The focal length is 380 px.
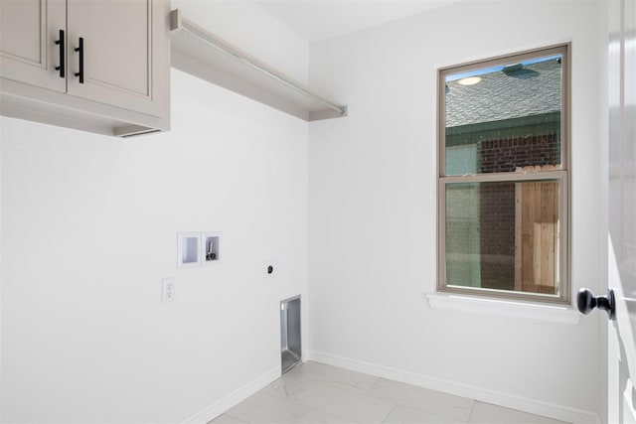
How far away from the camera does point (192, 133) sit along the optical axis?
2.22 metres

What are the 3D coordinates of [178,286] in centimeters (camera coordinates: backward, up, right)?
(-214, -42, -79)

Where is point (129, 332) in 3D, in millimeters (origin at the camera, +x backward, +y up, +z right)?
(-1894, -599, -937)

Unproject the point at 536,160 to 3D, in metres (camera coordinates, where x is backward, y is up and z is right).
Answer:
(-2.50, 0.34, 1.43)

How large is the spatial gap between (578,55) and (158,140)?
2498mm

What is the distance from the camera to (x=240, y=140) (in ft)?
8.43

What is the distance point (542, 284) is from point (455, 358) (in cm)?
77

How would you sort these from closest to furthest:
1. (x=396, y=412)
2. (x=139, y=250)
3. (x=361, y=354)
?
(x=139, y=250), (x=396, y=412), (x=361, y=354)

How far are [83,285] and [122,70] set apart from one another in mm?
958

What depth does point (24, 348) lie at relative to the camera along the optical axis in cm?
150

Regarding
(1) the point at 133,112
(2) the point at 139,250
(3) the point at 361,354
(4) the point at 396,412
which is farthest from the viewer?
(3) the point at 361,354

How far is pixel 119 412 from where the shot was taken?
1847 millimetres

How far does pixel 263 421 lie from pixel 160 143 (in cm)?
175

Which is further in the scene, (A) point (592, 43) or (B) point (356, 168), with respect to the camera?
(B) point (356, 168)

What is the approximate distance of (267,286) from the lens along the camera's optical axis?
2820 millimetres

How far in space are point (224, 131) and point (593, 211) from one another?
2294 mm

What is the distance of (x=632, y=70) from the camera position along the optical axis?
0.71 meters

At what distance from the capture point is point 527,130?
8.30ft

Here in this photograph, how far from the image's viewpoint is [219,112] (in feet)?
7.84

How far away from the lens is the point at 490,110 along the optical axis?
8.73 ft

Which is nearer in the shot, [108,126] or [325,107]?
[108,126]

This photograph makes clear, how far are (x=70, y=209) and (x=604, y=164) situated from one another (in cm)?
270
